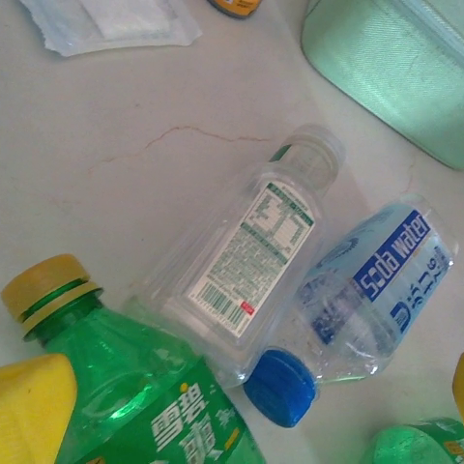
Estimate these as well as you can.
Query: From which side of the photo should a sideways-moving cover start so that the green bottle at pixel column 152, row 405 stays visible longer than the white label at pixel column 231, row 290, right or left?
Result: right
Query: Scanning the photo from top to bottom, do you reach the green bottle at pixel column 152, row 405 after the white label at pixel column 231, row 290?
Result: yes
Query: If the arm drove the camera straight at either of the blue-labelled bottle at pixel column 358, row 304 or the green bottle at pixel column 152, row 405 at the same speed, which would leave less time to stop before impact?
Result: the green bottle
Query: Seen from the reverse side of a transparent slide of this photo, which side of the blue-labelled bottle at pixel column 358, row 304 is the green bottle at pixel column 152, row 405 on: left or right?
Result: right
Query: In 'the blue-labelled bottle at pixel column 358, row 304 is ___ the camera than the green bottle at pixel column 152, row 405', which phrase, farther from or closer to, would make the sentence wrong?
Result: closer to
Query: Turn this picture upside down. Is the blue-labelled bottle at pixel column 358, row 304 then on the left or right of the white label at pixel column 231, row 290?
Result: left
